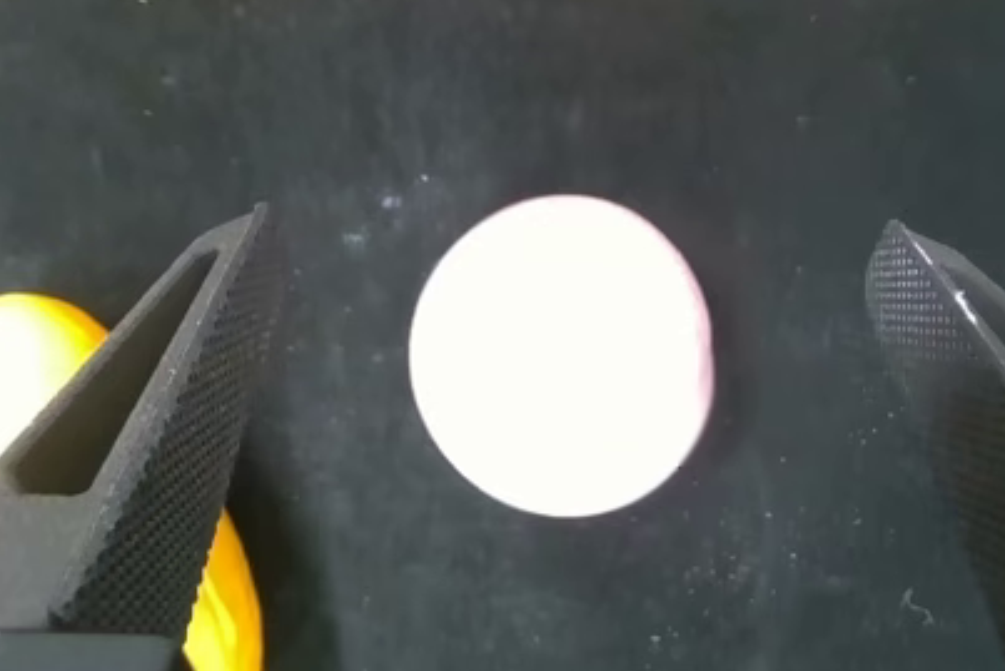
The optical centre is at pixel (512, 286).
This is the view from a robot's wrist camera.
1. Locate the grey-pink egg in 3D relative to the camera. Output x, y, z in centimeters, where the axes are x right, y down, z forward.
(1.0, 1.4, 15.9)
